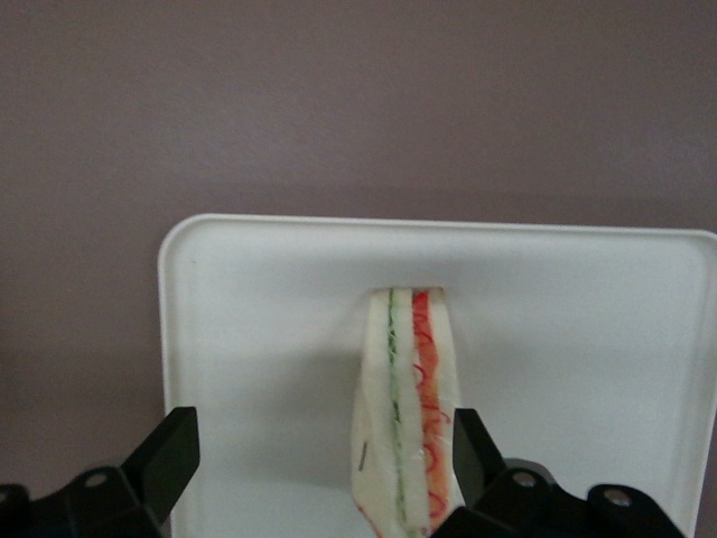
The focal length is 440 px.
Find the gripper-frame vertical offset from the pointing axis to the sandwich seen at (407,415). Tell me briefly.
It's 3.5 centimetres down.
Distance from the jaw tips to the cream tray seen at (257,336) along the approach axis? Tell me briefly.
It's 12.8 centimetres.
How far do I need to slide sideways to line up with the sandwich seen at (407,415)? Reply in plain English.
3.7 centimetres right to line up with the sandwich seen at (407,415).
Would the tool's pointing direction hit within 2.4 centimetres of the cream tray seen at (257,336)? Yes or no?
no
